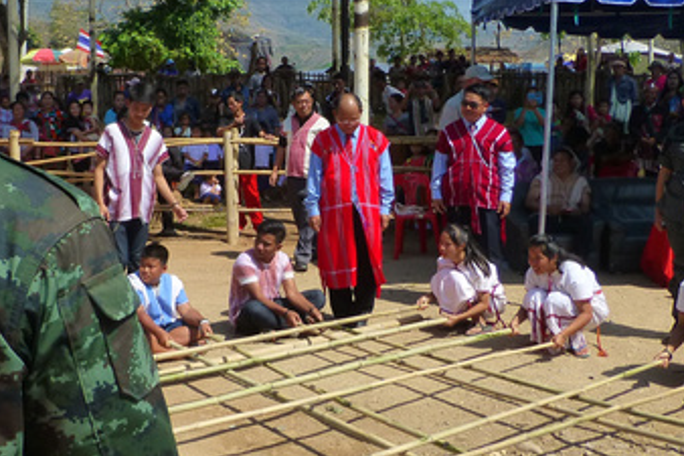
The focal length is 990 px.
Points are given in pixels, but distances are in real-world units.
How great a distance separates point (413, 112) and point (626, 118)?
11.1ft

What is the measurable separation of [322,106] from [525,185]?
5.30 metres

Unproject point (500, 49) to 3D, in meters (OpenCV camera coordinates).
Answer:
(4.72, -5.33, 29.75)

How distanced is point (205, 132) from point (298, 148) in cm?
536

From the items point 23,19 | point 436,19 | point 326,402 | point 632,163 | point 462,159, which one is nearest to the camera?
point 326,402

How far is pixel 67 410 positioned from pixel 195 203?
9.55 meters

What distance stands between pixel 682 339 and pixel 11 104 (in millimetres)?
10069

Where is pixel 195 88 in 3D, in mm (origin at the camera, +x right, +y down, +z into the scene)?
(-2393, -2278, 15864)

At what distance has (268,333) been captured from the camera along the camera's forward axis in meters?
5.77

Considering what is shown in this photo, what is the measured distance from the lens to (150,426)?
1.12 meters

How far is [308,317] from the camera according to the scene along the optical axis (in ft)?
20.5

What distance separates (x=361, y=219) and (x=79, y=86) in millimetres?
12137

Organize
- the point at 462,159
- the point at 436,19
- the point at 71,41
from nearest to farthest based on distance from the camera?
the point at 462,159
the point at 436,19
the point at 71,41

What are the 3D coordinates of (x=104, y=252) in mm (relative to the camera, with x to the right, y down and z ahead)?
(-265, 27, 1085)

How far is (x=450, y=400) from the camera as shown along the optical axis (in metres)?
5.11

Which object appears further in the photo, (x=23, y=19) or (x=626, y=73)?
(x=23, y=19)

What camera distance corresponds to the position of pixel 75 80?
1792 centimetres

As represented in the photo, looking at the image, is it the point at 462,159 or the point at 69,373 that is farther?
the point at 462,159

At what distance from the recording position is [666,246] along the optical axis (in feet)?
25.2

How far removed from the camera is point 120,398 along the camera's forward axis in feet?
3.54

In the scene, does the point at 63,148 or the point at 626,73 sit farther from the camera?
the point at 626,73

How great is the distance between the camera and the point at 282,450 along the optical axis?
4413 millimetres

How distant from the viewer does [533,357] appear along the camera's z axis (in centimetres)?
580
